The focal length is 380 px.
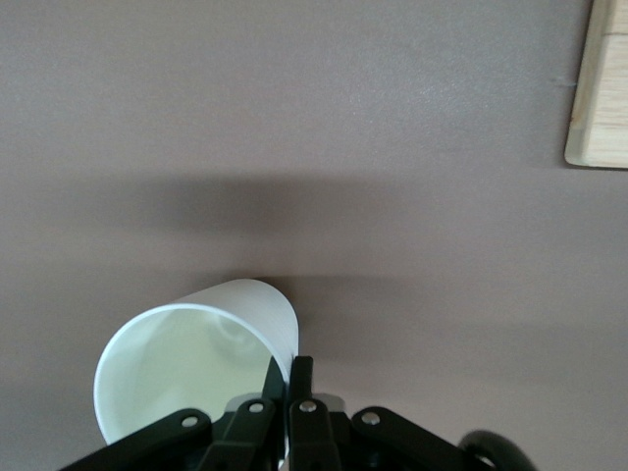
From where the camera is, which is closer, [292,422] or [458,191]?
[292,422]

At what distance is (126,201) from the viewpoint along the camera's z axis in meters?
0.21

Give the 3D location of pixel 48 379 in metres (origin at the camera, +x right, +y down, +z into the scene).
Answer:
(-0.168, 0.089, 0.235)

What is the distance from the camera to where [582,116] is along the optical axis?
0.17 m

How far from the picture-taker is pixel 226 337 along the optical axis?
217 mm

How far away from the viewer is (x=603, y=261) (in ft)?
0.64

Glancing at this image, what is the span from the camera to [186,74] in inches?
7.44

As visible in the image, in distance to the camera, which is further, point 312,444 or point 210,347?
point 210,347

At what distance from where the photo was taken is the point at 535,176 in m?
0.19

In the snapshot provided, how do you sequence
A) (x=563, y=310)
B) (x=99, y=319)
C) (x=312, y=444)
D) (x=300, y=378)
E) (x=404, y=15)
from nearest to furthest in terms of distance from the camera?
(x=312, y=444)
(x=300, y=378)
(x=404, y=15)
(x=563, y=310)
(x=99, y=319)

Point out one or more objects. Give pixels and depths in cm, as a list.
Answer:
- cup [187,358]: 19.1 cm

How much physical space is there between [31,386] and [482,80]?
12.37 inches

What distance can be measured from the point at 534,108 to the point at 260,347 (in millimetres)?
190

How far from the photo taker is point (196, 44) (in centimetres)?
18.5

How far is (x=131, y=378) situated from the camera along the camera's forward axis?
0.517 ft

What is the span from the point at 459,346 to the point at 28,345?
0.26 metres

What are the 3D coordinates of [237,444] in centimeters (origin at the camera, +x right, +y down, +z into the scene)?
(-1.9, 5.1, 9.3)

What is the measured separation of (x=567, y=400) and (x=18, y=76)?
34.7cm
